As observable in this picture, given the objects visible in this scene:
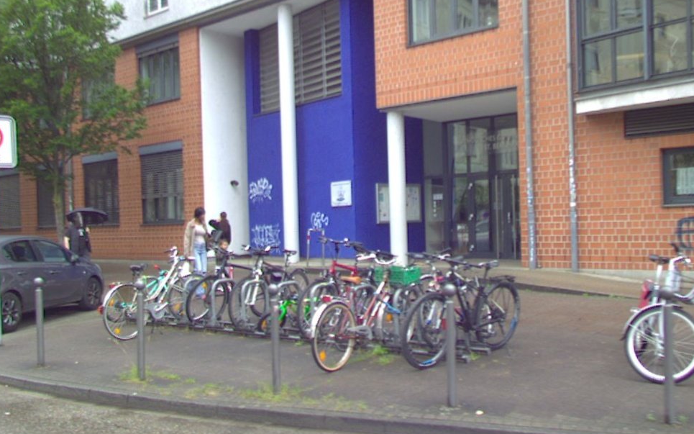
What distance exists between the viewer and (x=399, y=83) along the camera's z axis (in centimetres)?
1654

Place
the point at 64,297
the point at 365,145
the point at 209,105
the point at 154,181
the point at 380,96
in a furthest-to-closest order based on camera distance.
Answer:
the point at 154,181, the point at 209,105, the point at 365,145, the point at 380,96, the point at 64,297

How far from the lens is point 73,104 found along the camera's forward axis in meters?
21.3

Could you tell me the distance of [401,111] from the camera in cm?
1708

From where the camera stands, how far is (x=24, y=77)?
17889 mm

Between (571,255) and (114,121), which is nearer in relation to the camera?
(571,255)

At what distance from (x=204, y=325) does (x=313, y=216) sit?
989 cm

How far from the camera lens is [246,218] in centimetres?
2272

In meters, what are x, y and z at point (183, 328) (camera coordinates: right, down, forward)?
(-2.20, 1.46, 9.65)

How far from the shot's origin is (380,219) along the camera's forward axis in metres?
18.4

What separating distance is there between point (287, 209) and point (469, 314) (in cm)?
1231

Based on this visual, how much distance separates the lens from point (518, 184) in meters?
14.5

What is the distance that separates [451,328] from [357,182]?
37.4 ft

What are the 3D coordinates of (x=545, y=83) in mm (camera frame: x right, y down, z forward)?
(3922, -2573, 14243)

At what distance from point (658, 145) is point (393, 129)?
6092 millimetres

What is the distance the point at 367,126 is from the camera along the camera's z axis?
1832 cm

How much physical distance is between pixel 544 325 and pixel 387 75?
31.7ft

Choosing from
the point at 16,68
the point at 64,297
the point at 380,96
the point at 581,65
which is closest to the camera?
the point at 64,297

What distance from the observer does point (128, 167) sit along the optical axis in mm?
23803

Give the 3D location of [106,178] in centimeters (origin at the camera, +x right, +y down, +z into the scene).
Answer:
(-838, -128, 2493)

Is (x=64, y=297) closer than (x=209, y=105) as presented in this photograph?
Yes

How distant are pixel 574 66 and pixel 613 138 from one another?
158cm
